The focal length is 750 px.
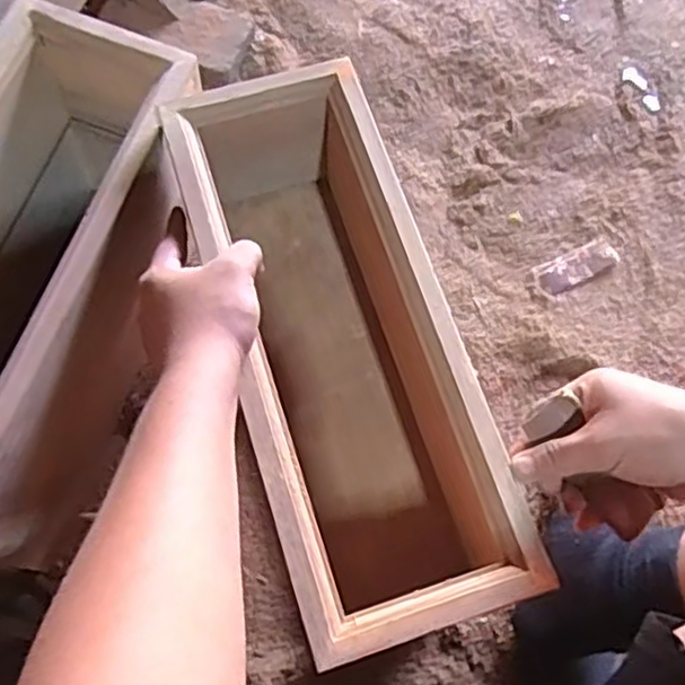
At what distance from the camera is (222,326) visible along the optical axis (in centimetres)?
43.8

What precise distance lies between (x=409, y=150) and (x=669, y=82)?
0.335 meters

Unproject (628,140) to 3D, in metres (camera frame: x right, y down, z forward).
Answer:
(0.329, -0.232, 0.870)

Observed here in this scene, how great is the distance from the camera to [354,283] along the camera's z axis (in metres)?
0.621

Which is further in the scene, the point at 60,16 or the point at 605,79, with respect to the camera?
the point at 605,79

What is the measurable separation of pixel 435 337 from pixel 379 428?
125mm

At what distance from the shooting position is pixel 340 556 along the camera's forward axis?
0.554 m

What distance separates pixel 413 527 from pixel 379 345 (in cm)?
14.3

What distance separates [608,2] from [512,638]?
748 millimetres

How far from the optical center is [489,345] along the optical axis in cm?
76.7

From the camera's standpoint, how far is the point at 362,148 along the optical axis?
0.527 m

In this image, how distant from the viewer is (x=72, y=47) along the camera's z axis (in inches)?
22.75

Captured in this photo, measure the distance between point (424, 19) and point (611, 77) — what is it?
23.0cm

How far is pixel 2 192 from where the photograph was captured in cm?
60.3

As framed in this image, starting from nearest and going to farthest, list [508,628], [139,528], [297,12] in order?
[139,528] < [508,628] < [297,12]

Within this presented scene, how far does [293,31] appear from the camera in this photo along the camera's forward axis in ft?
2.849

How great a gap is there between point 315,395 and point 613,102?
0.545 m

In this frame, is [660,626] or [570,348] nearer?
[660,626]

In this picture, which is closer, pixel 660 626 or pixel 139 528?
pixel 139 528

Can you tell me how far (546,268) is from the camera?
31.82 inches

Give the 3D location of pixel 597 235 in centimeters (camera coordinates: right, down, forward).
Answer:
(27.8, -11.7, 82.2)

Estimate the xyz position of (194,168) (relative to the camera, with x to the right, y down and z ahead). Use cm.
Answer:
(-10.1, -11.9, 51.7)

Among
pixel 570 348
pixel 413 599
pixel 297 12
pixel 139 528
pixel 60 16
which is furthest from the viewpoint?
pixel 297 12
